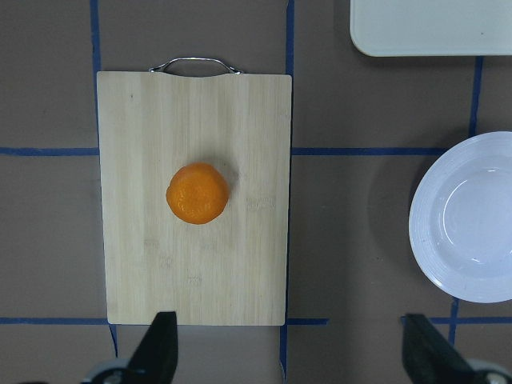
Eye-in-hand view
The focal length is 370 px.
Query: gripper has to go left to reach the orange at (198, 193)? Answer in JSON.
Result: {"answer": true}
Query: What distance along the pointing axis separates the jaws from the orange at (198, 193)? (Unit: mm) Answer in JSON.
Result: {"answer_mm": 264}
